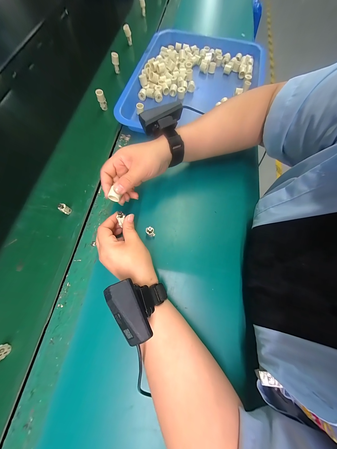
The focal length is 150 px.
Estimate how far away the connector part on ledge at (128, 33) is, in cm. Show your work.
Edge pixels: (124, 24), (131, 45)
Physical size ≈ 7.7 cm
Apparent size = √((131 − 124)² + (45 − 24)²) = 22 px
Distance from the camera = focal length × physical size ÷ apparent size = 150 × 7.7 ÷ 22 = 52.5 cm
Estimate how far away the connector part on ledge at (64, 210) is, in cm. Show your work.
Edge pixels: (58, 204), (70, 213)
Physical size ≈ 3.1 cm
Apparent size = √((70 − 58)² + (213 − 204)²) = 15 px
Distance from the camera = focal length × physical size ÷ apparent size = 150 × 3.1 ÷ 15 = 31.0 cm
